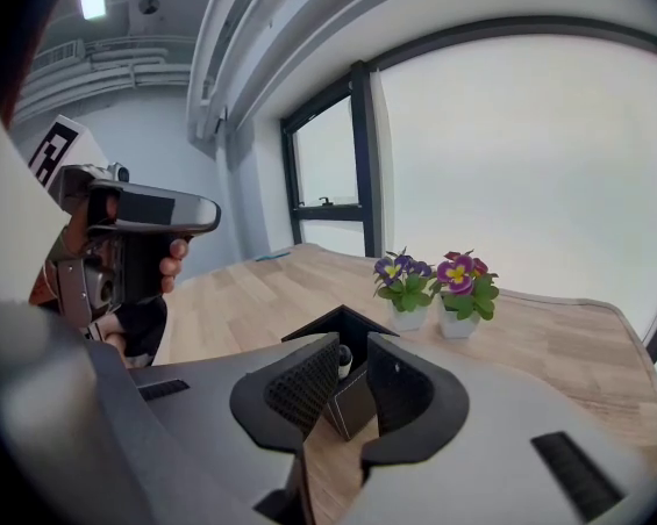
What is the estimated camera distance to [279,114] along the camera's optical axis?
1.192 meters

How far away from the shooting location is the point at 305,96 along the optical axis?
97.0cm

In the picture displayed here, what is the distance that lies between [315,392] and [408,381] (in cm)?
4.9

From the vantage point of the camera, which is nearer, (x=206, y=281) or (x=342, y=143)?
(x=206, y=281)

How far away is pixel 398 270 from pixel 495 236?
657 mm

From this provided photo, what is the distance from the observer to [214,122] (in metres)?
1.344

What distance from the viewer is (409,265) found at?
0.843ft

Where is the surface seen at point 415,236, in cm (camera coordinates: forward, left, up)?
(84.6, -46.0, 13.5)

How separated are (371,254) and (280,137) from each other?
132.8 centimetres

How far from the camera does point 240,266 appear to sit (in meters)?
0.805

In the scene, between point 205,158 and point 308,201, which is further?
point 205,158

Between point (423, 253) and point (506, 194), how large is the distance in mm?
486

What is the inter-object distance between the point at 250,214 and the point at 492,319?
1.966 metres

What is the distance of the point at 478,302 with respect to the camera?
0.637ft

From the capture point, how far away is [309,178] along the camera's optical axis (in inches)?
53.41

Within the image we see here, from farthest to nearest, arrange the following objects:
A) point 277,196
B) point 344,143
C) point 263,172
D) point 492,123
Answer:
point 277,196
point 263,172
point 344,143
point 492,123

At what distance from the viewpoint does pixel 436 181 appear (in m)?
0.665

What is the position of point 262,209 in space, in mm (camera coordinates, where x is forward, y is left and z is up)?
(1445, 580, 447)

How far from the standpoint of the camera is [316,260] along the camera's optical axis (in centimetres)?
74.0

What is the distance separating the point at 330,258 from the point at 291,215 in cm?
101.4

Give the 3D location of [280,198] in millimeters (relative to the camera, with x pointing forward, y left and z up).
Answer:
(1503, 438, 573)

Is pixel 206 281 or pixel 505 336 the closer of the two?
pixel 505 336

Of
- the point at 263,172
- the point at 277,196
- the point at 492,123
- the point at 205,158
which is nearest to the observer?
the point at 492,123
